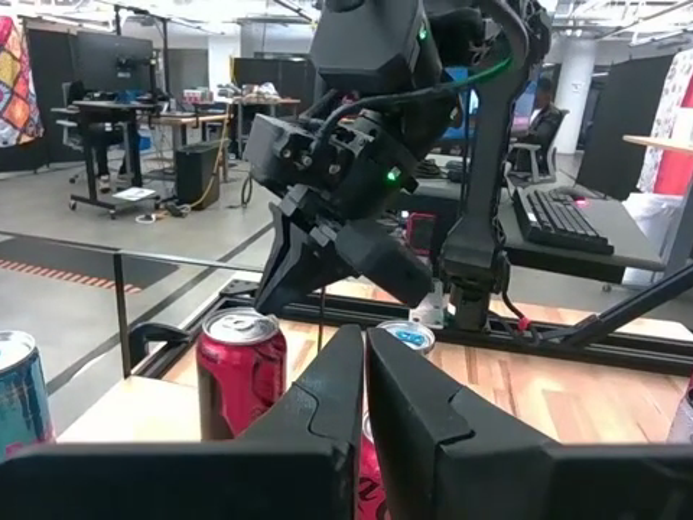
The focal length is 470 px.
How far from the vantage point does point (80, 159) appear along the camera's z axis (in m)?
5.69

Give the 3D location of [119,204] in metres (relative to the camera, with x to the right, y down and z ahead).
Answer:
(-1.984, -0.485, 3.964)

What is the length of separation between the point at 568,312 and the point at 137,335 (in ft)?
2.16

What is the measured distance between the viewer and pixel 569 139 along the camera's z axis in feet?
16.06

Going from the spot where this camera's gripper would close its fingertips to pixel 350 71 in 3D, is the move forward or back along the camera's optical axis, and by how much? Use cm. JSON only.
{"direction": "forward", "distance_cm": 14.4}

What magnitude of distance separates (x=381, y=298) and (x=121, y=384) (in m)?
0.44

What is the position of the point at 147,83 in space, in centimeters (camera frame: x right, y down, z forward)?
(-166.2, -147.9, 381.7)

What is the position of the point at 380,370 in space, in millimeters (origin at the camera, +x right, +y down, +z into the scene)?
(6, 20, 86)

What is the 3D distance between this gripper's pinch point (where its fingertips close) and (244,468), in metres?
0.08

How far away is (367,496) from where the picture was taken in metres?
0.30

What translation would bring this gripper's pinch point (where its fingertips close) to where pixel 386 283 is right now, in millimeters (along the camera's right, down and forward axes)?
(19, -6, 165)

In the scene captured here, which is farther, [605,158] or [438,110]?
[605,158]

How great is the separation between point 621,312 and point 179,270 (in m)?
2.75

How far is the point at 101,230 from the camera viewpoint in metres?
3.59

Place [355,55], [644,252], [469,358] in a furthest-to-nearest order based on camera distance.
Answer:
1. [644,252]
2. [469,358]
3. [355,55]

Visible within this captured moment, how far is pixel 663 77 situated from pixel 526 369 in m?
4.61

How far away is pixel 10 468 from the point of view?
0.03 meters

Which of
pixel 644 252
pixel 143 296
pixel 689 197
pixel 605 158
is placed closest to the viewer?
pixel 644 252

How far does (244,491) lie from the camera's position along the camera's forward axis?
0.04 m

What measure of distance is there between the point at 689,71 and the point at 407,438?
15.185 ft

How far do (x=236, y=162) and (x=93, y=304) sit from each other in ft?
10.89

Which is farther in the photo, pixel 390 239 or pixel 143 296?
pixel 143 296

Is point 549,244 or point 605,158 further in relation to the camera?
point 605,158

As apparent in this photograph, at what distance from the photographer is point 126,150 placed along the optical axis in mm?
4158

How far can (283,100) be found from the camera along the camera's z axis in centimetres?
520.2

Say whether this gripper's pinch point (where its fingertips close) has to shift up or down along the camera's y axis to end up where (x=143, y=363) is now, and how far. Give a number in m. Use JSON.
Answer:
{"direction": "down", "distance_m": 0.102}

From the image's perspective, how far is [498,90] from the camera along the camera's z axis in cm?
54.6
